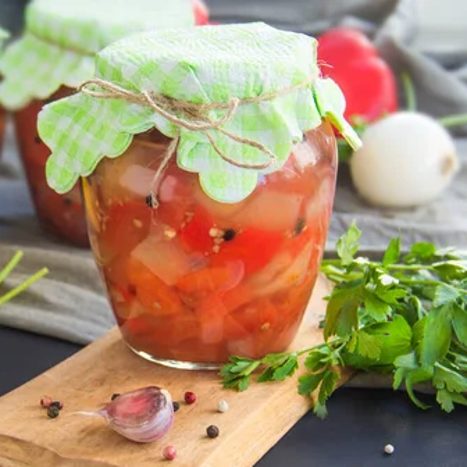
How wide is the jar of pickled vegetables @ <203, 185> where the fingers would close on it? about 10.1 cm
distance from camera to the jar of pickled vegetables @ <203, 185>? about 59.1 cm
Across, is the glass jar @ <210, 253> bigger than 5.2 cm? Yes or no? yes
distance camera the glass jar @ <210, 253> about 61.2 cm
